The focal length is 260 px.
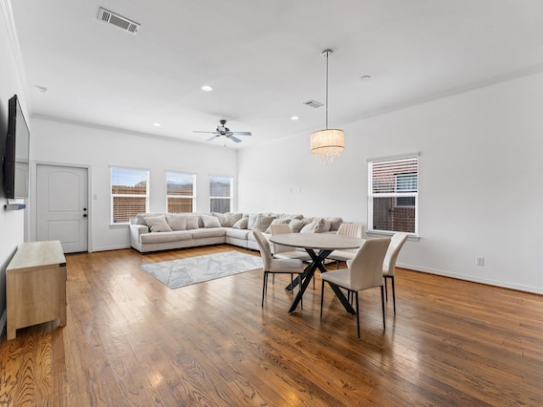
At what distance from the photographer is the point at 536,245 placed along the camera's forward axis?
358 cm

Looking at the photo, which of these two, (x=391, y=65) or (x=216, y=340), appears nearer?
(x=216, y=340)

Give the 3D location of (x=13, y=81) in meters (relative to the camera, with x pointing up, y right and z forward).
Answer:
(1.48, -3.12, 3.07)

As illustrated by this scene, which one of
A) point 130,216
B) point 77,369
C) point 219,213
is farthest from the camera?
point 219,213

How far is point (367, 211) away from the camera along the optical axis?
17.4 feet

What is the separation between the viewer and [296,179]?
6.82 metres

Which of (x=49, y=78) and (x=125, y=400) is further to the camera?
(x=49, y=78)

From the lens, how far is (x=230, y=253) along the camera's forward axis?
19.4ft

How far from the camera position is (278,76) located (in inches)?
147

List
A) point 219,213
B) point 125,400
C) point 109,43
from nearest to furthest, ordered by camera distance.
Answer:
point 125,400 < point 109,43 < point 219,213

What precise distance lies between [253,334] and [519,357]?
2134 millimetres

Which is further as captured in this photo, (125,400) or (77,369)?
(77,369)

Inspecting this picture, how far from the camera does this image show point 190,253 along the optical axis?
5917 millimetres

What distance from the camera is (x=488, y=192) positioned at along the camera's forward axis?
394 centimetres

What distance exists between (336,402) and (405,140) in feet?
14.6

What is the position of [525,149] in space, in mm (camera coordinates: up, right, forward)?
(739, 3462, 3658)

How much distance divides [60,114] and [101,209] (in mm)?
2191

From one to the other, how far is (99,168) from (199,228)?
278cm

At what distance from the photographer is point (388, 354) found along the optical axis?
2.13m

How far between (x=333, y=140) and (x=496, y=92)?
260cm

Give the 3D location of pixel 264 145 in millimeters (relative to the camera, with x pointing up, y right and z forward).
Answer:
(1727, -225, 7774)

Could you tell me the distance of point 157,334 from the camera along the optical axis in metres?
2.37

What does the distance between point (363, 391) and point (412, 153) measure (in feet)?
13.5
